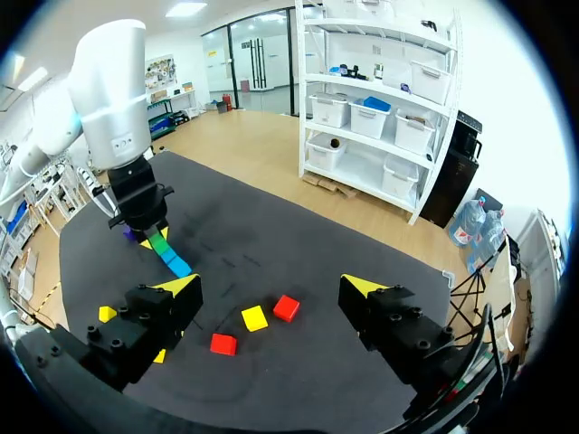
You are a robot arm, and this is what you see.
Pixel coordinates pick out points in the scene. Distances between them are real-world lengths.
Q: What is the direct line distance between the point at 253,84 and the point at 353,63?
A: approx 250.8 cm
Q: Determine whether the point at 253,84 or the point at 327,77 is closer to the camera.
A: The point at 327,77 is closer to the camera.
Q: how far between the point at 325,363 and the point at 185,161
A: Looks like 76.7 cm.
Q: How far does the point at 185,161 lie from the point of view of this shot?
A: About 67.8 cm.
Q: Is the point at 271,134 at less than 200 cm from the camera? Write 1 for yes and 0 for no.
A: 0
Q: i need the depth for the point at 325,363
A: Estimated at 21.4 cm.
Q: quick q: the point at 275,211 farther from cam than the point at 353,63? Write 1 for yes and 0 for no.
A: 0
